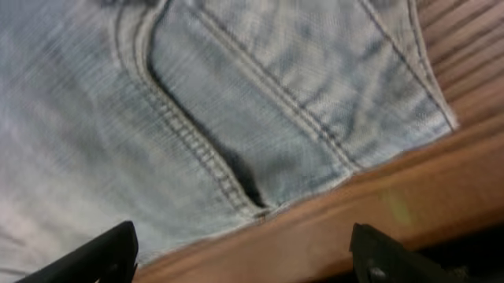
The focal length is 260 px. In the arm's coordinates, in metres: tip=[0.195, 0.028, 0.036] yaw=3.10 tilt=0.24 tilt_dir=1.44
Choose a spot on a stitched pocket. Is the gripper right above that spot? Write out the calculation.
Stitched pocket: pixel (259, 102)
Spot straight below the gripper: (252, 150)
Gap right in the image ≈ 0.004 m
Gap up in the image ≈ 0.028 m
Image right, in the arm's axes = (cos(yaw), sin(yaw)) = (cos(3.10), sin(3.10)) = (-0.999, 0.042)
Image up, in the arm's axes = (-sin(yaw), cos(yaw)) = (-0.042, -0.999)
Move = gap right · image right + gap up · image up = 0.004 · (-0.999, 0.042) + 0.028 · (-0.042, -0.999) = (-0.005, -0.028) m
Goal = tip + move = (0.195, 0.028) + (-0.005, -0.028) = (0.190, 0.000) m
Length of the move = √((-0.005)² + (-0.028)²) = 0.028 m
Lined up (within 0.02 m)? 0.028 ≥ 0.02, so no
